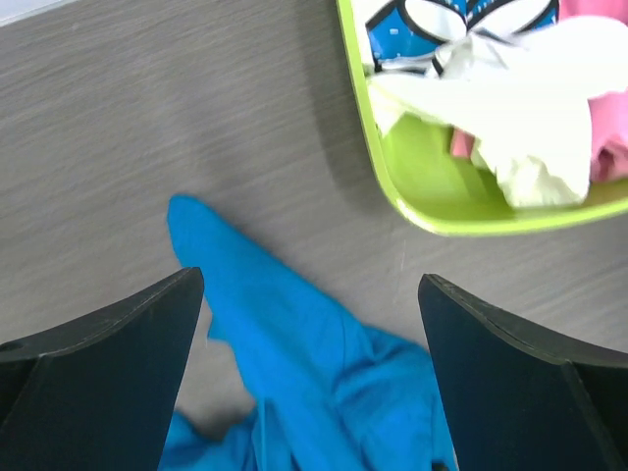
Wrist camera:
The camera's distance to the surface at x=59, y=313 is greater than its distance to the white t-shirt near x=530, y=118 by 66 mm.
The camera depth at the surface at x=497, y=366 is 86 mm.
The vector from the white t-shirt near x=530, y=118 to the surface at x=247, y=393 has a length of 326 mm.
From where the picture was taken, the surface at x=247, y=393 is about 353 mm away.
The straight-line distance between the surface at x=59, y=313 and the surface at x=497, y=366 is 371 mm.
